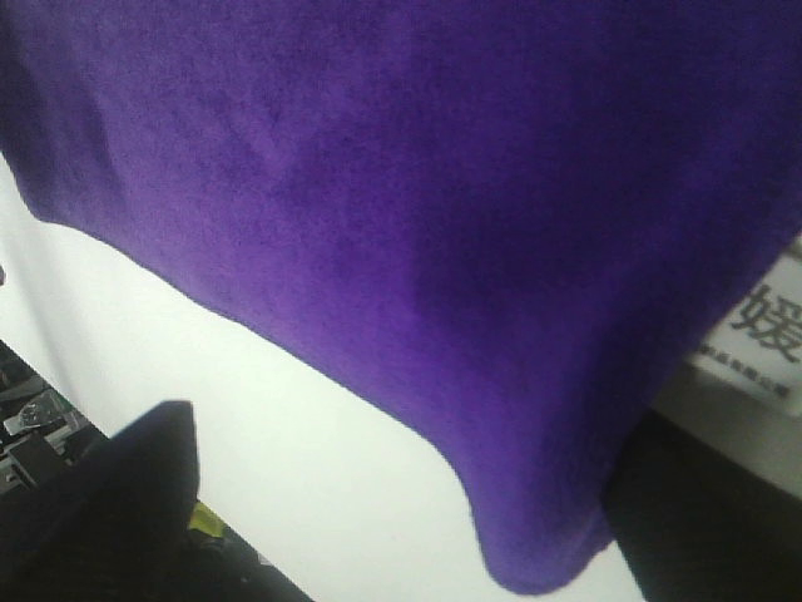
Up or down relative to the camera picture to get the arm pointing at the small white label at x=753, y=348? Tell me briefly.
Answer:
Up.
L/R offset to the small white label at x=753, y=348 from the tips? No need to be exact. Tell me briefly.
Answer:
Around 0.05 metres to the right.
